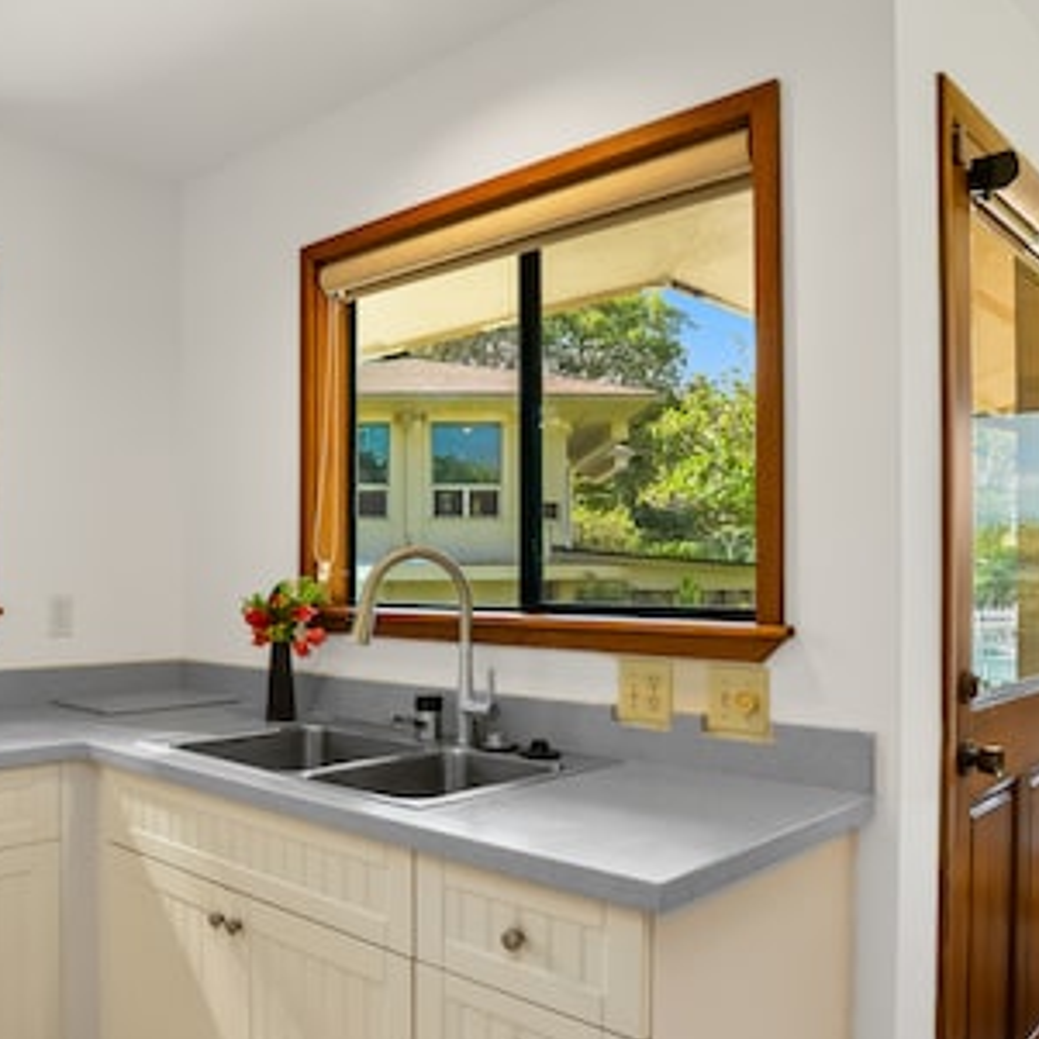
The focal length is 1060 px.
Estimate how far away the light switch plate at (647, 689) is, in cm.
203.7
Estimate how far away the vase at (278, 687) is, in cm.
262.3
